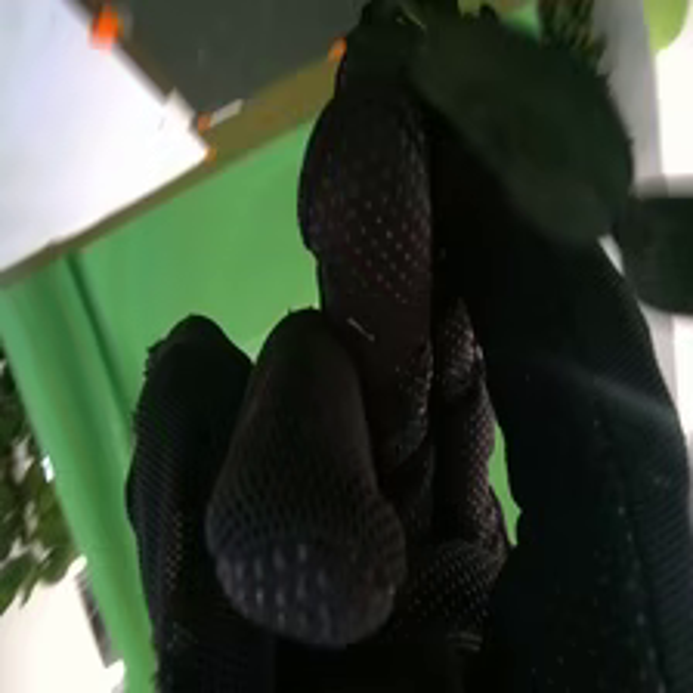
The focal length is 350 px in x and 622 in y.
In terms of distance to the camera, between pixel 177,307 and pixel 122,54 the larger belongs to pixel 177,307.
The segment joining pixel 171,307 and pixel 177,307 has a length of 21mm.
The estimated distance from pixel 122,54 to pixel 63,360 is 1312mm.
The distance between the lens and pixel 171,307 is 1220mm.
As for pixel 88,230 and pixel 242,279, the farther away is pixel 242,279.
